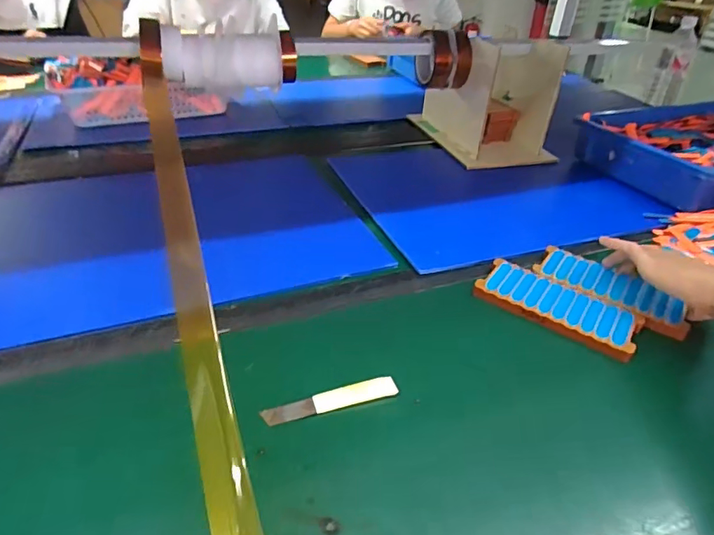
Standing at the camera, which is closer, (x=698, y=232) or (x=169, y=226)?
(x=169, y=226)

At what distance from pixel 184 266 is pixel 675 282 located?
481 millimetres

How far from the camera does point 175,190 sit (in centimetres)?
47.6

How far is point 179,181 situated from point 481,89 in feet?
2.028

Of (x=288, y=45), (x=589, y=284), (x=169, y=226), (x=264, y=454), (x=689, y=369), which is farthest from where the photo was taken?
(x=288, y=45)

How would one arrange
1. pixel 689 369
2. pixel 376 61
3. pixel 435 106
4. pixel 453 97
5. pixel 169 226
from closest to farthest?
pixel 169 226 < pixel 689 369 < pixel 453 97 < pixel 435 106 < pixel 376 61

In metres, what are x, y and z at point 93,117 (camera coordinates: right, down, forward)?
(-0.534, -0.303, 0.989)

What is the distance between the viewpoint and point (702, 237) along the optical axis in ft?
2.406

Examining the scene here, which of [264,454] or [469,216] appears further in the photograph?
[469,216]

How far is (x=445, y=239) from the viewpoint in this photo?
106.3cm

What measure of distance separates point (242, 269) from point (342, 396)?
25.2cm

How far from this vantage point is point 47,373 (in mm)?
463

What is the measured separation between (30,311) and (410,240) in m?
0.714

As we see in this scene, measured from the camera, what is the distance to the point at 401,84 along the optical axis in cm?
147.1

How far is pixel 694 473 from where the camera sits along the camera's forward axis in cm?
48.8

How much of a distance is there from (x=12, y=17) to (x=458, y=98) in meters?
1.457

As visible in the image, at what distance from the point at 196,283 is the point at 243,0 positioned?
1641mm

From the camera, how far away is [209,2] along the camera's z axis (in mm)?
1702

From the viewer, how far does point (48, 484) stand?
388mm

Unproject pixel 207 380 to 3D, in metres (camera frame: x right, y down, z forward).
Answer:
(-0.102, 0.077, 0.333)

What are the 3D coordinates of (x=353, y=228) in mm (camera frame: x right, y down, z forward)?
(-5, -56, 701)

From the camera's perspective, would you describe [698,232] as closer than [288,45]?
Yes

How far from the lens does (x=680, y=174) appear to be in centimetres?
77.9
